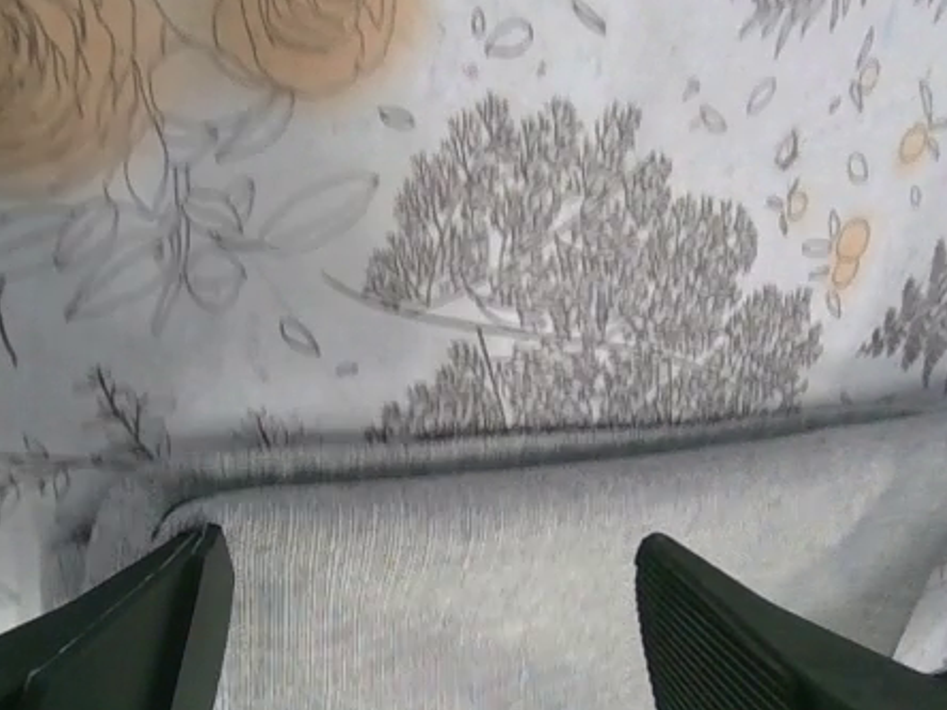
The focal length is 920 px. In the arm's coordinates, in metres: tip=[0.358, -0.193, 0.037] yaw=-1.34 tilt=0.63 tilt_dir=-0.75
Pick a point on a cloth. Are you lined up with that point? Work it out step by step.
Cloth: pixel (5, 227)
Going straight down, the gripper lands at: (363, 476)
Offset right in the picture ≈ -0.048 m
Offset up in the picture ≈ 0.053 m
Picture right, in the arm's axes = (cos(yaw), sin(yaw)) = (cos(-1.34), sin(-1.34)) = (0.229, -0.973)
Picture up, in the arm's axes = (-sin(yaw), cos(yaw)) = (0.973, 0.229)
Move = offset right · picture right + offset up · picture up = -0.048 · (0.229, -0.973) + 0.053 · (0.973, 0.229) = (0.041, 0.059) m
Target = tip + move = (0.358, -0.193) + (0.041, 0.059) = (0.399, -0.134) m
Length of the move = √(0.041² + 0.059²) = 0.072 m
Lined up (within 0.02 m)? 0.072 ≥ 0.02, so no
